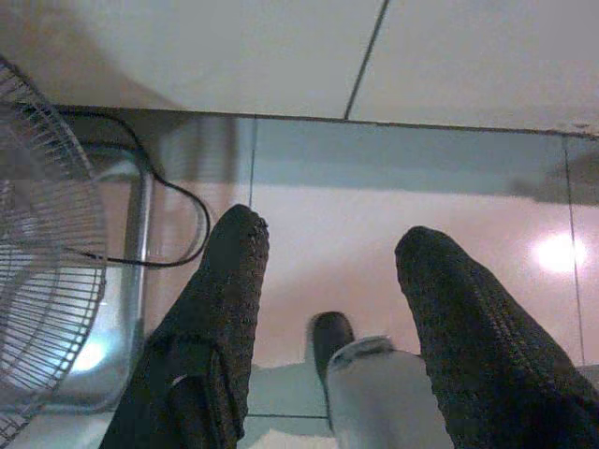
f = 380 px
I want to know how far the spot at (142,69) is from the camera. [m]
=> Approximately 0.464m
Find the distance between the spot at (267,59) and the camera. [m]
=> Approximately 0.437m
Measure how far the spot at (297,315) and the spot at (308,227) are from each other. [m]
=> Approximately 0.146m
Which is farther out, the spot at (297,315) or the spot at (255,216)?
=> The spot at (297,315)
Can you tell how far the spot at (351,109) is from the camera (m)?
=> Approximately 0.557m
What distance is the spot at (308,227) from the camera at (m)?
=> Approximately 0.637m
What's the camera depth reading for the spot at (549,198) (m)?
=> Approximately 0.653m
